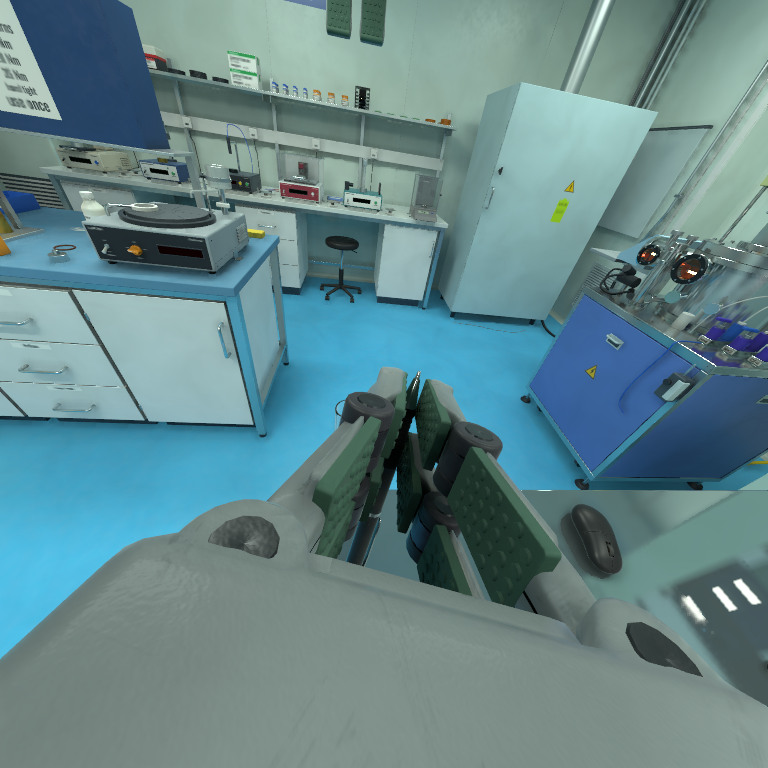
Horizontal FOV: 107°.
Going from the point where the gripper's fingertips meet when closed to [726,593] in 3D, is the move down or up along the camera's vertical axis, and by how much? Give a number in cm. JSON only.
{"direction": "down", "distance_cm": 32.1}

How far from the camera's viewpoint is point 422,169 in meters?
2.848

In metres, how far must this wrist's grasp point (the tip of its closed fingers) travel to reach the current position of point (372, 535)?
0.072

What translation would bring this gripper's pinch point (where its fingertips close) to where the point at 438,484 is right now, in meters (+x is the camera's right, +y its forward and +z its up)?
(0.010, -0.036, -0.009)

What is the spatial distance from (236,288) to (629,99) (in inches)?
157.11

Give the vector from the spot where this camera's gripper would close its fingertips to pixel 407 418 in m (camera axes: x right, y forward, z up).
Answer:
(0.003, 0.006, 0.007)

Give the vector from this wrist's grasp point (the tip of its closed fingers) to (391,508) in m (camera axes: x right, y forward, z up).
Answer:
(0.005, 0.371, -0.197)

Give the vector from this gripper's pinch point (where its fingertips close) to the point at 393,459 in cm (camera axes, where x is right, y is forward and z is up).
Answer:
(-0.3, 1.3, -1.4)

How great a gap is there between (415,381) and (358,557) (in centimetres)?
11.0

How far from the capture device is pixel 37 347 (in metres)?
1.098

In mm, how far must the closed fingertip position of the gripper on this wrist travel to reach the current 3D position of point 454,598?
87

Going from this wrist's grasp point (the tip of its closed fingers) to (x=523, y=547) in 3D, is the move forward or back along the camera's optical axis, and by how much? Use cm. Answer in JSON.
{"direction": "back", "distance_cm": 7.2}

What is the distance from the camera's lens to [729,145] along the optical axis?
1924 mm

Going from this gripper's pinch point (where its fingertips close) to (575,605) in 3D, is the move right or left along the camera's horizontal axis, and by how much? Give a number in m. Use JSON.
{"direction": "right", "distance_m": 0.025}

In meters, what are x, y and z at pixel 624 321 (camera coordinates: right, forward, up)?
(1.149, 1.341, 0.299)

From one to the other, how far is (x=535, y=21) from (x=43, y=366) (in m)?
4.052

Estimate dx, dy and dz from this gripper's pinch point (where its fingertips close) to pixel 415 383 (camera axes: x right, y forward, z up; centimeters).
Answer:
(0.7, 0.3, 2.4)

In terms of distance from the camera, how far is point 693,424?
122.1 centimetres

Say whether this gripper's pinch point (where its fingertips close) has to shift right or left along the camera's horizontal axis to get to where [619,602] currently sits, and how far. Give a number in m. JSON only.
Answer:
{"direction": "right", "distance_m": 0.028}

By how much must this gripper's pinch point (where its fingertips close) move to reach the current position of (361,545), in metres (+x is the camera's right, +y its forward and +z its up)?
(-0.021, 0.032, -0.068)
